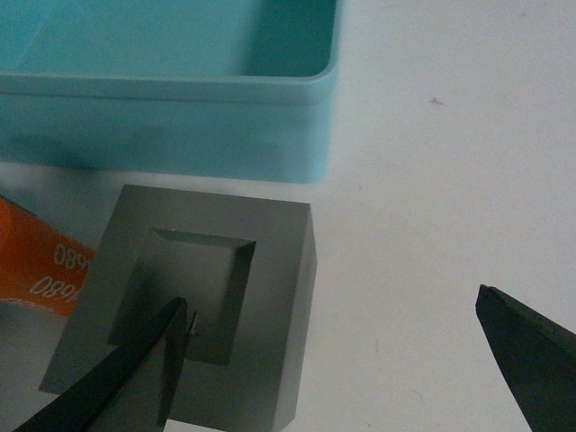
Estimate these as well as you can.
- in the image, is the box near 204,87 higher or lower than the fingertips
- Higher
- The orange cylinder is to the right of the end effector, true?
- No
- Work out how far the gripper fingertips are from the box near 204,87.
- 115 mm
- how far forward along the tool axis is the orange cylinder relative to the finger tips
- 77 mm
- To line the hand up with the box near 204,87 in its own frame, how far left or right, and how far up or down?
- Left by 47 mm; up by 40 mm
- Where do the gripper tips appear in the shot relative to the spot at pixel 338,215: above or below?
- Below
